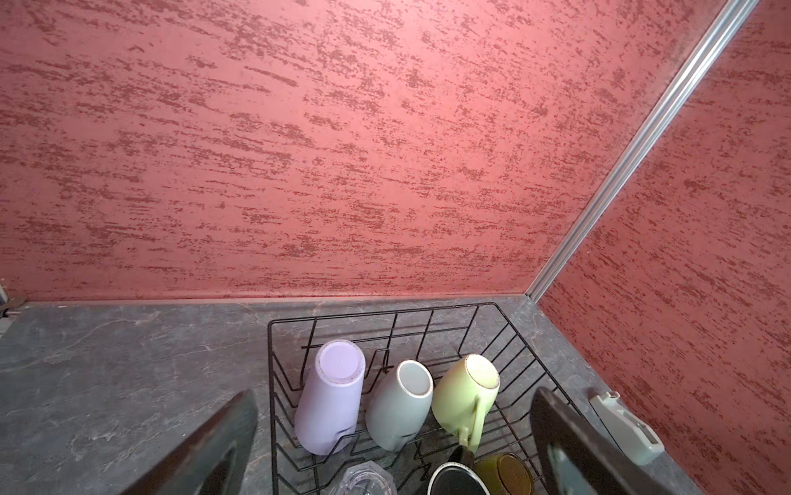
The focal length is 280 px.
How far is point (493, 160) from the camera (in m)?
0.574
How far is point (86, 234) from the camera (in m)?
0.410
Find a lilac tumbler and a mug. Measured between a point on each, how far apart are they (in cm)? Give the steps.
Lilac tumbler: at (328, 408), depth: about 31.8 cm
Mug: at (465, 392), depth: about 40.6 cm
Difference across the image: about 18.3 cm
Depth difference = 40.6 - 31.8 = 8.8 cm
Total distance = sqrt(difference across the image^2 + depth difference^2) = sqrt(18.3^2 + 8.8^2) = 20.3 cm
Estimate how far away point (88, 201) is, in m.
0.387
